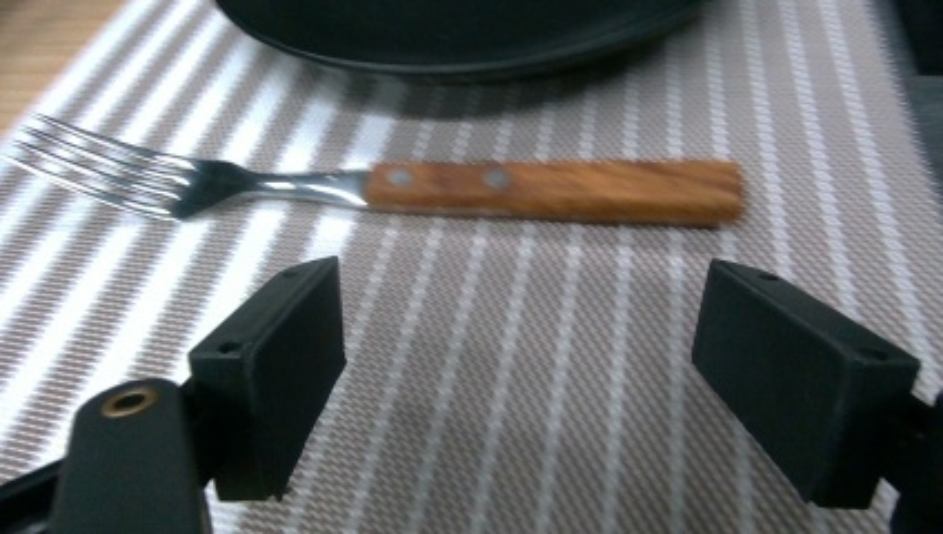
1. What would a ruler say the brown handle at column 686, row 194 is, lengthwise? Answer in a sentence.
The real-world length of the brown handle at column 686, row 194 comes to approximately 9.8 cm.
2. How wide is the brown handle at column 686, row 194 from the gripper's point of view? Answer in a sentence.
The brown handle at column 686, row 194 is approximately 1.5 cm in width.
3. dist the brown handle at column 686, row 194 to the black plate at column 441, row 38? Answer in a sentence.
The Euclidean distance from the brown handle at column 686, row 194 to the black plate at column 441, row 38 measures 10.0 cm.
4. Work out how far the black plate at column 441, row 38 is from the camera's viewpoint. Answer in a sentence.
Relative to the camera, the black plate at column 441, row 38 sits at a depth of 16.8 cm.
